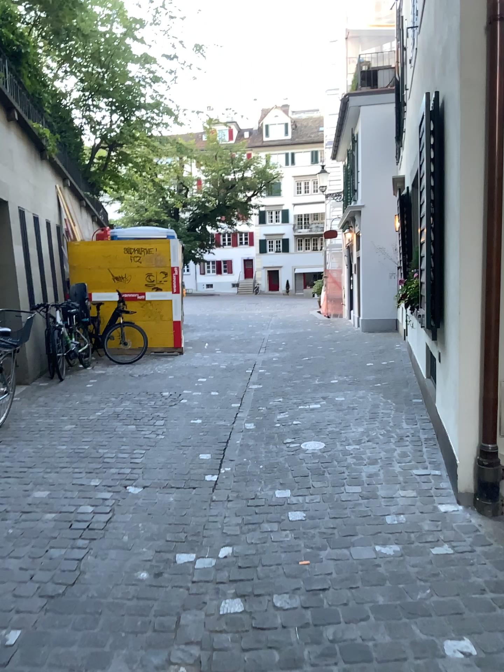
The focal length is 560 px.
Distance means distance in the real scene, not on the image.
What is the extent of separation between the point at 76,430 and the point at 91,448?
0.59m

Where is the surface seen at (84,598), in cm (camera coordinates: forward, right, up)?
(229, -68, -111)

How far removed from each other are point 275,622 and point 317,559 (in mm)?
504

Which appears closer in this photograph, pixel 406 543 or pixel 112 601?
pixel 112 601

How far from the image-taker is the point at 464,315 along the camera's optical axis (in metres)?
2.87

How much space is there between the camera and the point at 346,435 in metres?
4.45

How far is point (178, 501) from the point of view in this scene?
3328 millimetres

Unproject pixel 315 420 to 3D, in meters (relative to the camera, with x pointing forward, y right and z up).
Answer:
(5.00, 0.57, -0.82)

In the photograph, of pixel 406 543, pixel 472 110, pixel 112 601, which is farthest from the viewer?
pixel 472 110

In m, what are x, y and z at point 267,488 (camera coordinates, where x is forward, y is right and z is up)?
(3.48, 0.10, -0.99)

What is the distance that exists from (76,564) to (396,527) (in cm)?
155

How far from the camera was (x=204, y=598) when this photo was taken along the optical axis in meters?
2.29

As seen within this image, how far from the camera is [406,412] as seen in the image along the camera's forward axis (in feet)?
16.4

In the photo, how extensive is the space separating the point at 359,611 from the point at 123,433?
3.07 meters

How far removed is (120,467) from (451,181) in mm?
2818

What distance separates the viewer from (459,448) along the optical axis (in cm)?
301

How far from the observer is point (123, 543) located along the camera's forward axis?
2.79 metres

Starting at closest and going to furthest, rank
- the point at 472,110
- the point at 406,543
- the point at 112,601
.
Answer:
the point at 112,601 < the point at 406,543 < the point at 472,110

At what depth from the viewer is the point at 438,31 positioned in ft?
11.9

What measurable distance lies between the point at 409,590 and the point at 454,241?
173cm

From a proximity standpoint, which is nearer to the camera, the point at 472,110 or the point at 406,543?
the point at 406,543

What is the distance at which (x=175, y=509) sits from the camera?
3.21 meters
